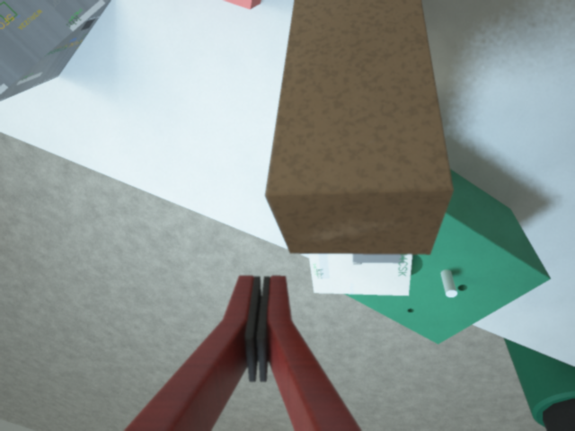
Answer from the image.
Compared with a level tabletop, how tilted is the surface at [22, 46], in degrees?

39

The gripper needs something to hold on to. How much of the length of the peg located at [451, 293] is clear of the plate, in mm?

16

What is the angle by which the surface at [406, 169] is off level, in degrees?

67

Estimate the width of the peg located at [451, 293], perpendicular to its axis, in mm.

6

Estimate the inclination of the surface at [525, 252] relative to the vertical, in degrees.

0

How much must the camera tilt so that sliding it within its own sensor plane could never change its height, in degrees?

38

